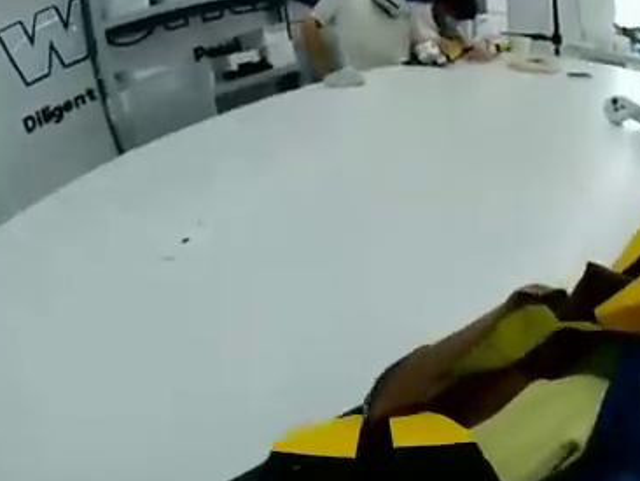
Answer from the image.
Looking through the camera, the point at x=621, y=320 is about 9.4 cm away.
From the viewpoint of this photo, the point at x=172, y=105 is 167.8 cm away.
Going straight from the point at x=83, y=245 to the point at x=621, y=320 covers 55.1 cm.
The Euclidean distance from the point at x=172, y=105 to the point at x=530, y=238 measures 180.4 cm.
